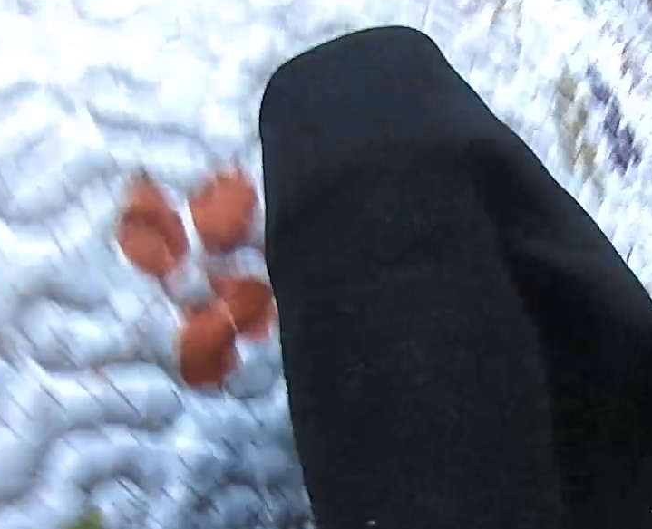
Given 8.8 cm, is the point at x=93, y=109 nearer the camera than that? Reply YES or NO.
NO
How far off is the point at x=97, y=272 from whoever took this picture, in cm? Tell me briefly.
From where the picture was taken, the point at x=97, y=272 is about 13.7 cm away.
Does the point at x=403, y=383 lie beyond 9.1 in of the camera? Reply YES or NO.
NO
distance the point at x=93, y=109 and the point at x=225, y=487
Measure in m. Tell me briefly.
The Euclidean distance from the point at x=93, y=109 to the point at x=225, y=487 measures 0.112 m.
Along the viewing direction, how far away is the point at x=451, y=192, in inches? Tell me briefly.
From the lens, the point at x=451, y=192 is about 4.4 in away.
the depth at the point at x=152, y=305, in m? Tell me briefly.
The estimated depth of the point at x=152, y=305 from the camera is 0.144 m.
